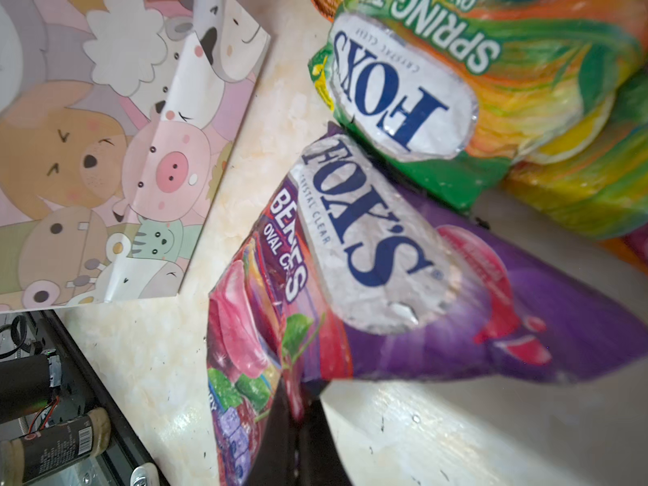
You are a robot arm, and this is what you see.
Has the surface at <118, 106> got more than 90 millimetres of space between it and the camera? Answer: Yes
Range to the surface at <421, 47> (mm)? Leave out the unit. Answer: 103
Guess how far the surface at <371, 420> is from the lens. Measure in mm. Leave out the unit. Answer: 147
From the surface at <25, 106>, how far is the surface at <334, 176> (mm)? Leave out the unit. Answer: 137
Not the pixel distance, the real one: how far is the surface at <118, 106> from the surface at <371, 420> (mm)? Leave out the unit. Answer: 205
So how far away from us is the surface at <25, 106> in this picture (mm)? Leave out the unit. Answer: 103
